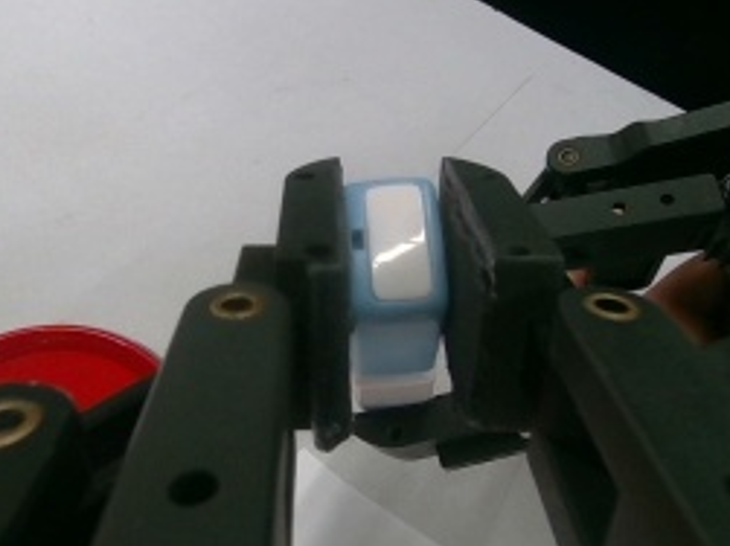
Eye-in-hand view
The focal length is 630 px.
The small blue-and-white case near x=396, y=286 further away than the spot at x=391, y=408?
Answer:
nope
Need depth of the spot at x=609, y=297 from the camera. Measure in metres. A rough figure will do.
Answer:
It's about 0.08 metres away.
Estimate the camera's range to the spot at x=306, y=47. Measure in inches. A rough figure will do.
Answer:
13 inches.
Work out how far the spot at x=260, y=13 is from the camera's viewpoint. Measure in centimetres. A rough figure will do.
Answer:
It's 35 centimetres away.
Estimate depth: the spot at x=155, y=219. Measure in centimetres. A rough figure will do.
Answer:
Approximately 23 centimetres.
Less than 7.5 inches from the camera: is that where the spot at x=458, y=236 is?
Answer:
yep
